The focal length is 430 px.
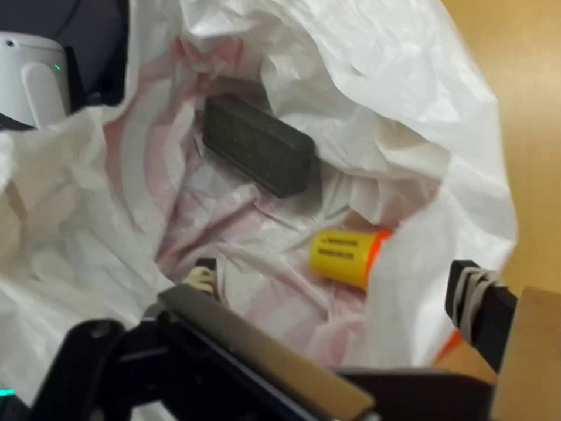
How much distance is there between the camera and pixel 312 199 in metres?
0.367

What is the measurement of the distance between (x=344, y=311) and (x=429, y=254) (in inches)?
4.99

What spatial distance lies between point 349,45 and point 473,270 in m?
0.156

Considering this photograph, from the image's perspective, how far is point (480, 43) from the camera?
0.355 meters

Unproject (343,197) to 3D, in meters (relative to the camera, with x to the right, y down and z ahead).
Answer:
(0.051, -0.011, 0.352)

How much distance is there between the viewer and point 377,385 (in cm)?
8.9

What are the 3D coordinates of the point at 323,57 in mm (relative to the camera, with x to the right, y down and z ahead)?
(25, -89, 253)

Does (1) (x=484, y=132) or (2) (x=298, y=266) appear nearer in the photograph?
(1) (x=484, y=132)

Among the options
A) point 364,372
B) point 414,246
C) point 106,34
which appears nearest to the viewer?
point 364,372

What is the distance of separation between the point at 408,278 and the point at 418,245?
1.9cm

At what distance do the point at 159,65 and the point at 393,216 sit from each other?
23.4cm

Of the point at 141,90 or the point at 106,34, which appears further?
the point at 106,34

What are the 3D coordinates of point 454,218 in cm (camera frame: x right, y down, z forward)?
(8.5, 0.4, 21.6)

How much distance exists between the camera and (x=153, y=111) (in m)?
0.389

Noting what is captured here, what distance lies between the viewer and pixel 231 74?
398mm

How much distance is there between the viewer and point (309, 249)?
1.195 ft

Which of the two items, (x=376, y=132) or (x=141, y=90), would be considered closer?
(x=376, y=132)

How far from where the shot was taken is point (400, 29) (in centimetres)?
24.5

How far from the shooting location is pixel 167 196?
1.255 feet

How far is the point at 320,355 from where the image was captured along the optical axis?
1.065 ft

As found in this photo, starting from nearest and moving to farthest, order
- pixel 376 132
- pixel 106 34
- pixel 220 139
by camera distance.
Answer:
pixel 376 132 → pixel 220 139 → pixel 106 34

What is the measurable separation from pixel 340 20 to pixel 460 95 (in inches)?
3.35

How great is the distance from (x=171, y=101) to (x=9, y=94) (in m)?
0.139
